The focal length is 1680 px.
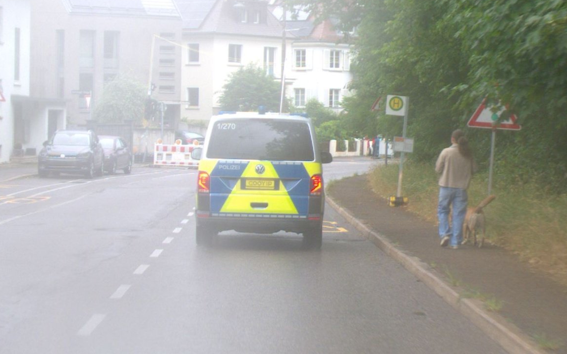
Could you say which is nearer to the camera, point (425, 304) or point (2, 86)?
point (425, 304)

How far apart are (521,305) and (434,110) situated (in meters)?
26.6

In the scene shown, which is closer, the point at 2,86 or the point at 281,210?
the point at 281,210

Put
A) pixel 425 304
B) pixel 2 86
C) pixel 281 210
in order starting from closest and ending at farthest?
pixel 425 304 < pixel 281 210 < pixel 2 86

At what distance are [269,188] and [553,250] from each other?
197 inches

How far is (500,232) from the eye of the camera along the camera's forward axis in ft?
76.4

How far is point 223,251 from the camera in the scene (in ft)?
76.7

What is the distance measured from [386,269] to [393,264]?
32.6 inches

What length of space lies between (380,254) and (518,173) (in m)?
7.30

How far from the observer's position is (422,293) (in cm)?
1759

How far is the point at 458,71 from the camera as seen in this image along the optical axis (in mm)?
35831

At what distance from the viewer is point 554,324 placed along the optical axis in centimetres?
1341

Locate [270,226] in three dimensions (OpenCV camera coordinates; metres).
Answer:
(-0.18, 0.68, 23.22)

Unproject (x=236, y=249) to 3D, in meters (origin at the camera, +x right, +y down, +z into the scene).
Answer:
(-0.66, 1.01, 23.60)

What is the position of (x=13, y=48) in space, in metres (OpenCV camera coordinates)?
(-10.79, -5.10, 67.15)

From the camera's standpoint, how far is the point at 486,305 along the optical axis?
14923mm

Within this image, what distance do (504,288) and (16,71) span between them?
5295 centimetres

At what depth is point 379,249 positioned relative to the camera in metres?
24.7

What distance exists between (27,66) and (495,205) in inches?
1756

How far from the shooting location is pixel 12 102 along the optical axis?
58.3 metres

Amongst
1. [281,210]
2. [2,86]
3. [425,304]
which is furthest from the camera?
[2,86]

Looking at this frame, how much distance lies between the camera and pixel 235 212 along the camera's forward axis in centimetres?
2334
